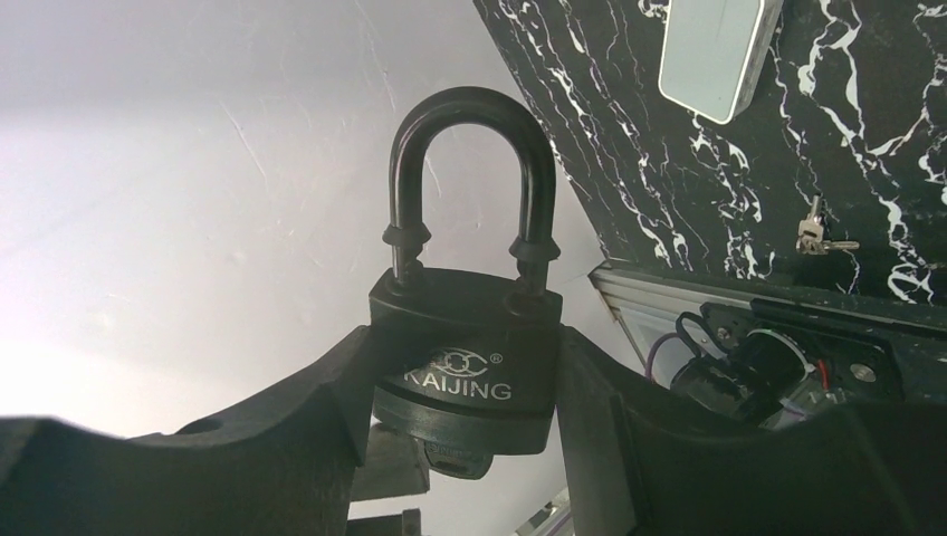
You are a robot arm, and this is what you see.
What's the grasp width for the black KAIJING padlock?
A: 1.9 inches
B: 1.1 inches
A

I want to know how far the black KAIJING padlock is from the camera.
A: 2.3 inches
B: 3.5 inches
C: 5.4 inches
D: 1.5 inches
C

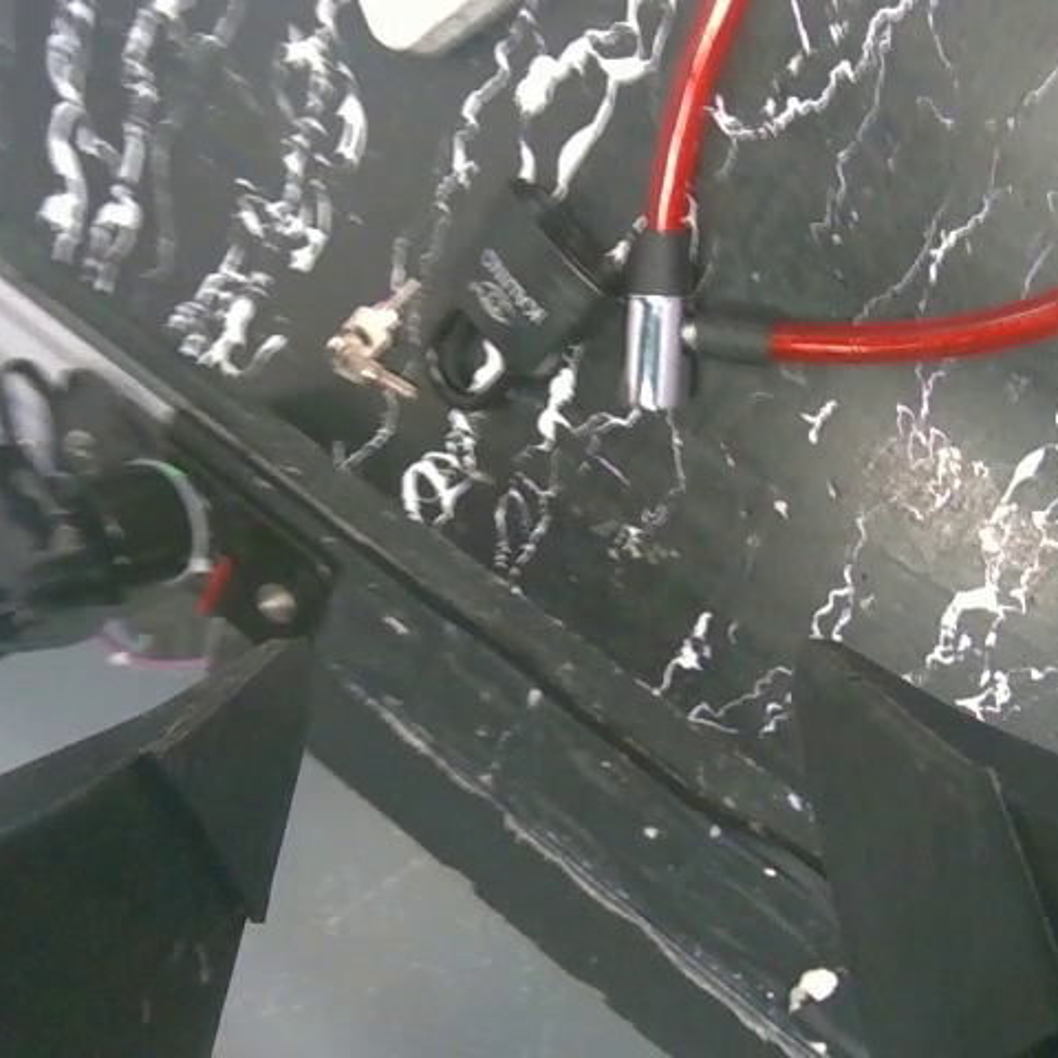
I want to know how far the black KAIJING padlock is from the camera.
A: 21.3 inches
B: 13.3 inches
B

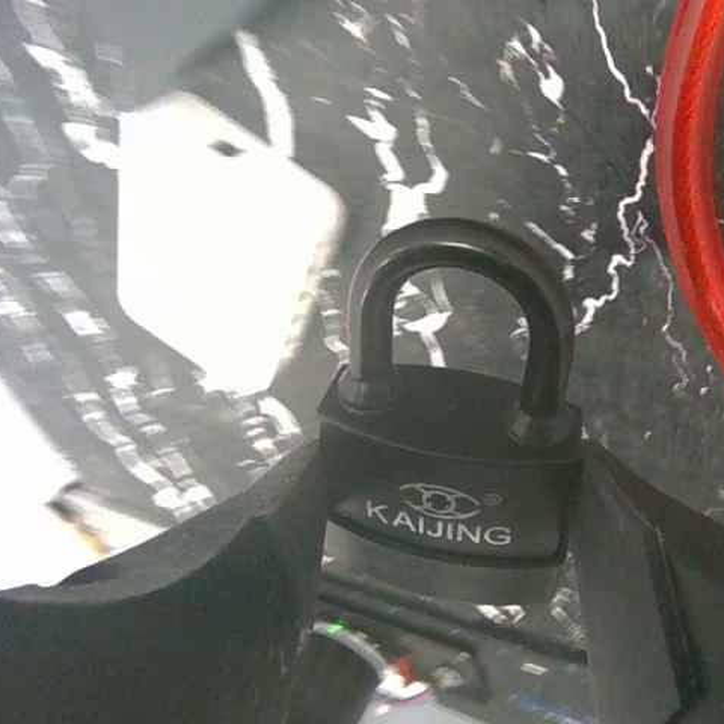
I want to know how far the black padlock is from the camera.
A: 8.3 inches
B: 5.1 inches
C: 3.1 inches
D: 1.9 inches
B

